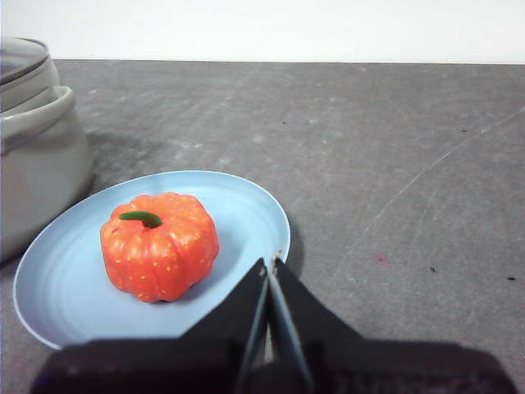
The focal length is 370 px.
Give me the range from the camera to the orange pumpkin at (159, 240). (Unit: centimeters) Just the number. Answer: 23.8
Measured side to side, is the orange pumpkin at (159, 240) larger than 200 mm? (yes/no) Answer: no
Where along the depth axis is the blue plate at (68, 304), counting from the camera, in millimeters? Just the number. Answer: 264
